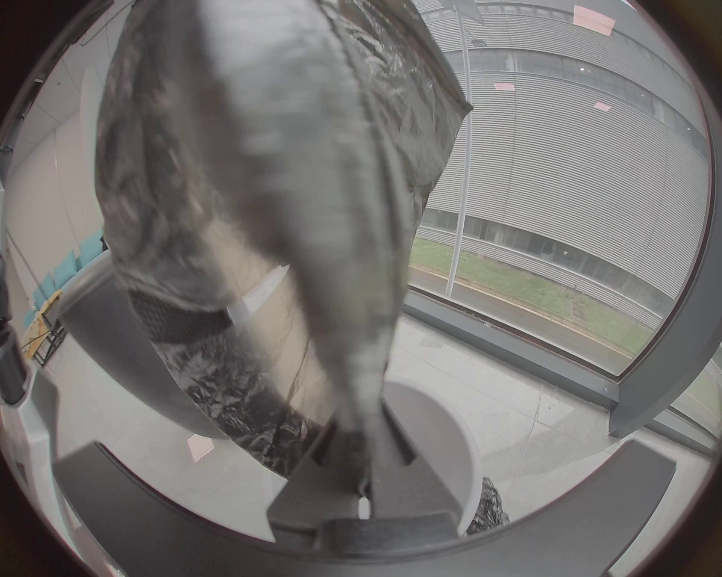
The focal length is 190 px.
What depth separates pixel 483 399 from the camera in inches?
14.45

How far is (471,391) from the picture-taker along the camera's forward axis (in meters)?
0.389

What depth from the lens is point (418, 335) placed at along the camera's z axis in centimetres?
54.0

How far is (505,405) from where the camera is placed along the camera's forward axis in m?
0.342

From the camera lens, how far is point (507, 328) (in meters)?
0.460

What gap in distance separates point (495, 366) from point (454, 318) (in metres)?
0.173

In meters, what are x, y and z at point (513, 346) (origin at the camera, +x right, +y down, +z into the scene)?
(0.399, 0.148, 0.417)

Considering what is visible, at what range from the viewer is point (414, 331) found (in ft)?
1.813

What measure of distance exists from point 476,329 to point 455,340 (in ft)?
0.221

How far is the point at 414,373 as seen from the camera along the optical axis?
0.452 meters

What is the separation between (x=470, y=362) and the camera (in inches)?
17.59

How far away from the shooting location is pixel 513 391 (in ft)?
1.179

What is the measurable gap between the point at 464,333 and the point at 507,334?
0.125 meters

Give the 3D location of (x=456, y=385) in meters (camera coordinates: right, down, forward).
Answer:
(0.229, 0.228, 0.408)

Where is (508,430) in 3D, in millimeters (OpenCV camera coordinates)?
(325, 307, 302)
